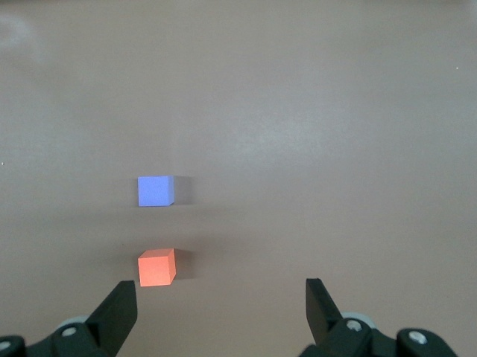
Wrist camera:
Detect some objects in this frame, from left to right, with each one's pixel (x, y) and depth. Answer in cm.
- blue cube: [153, 191]; 57.8 cm
- orange cube: [156, 267]; 59.0 cm

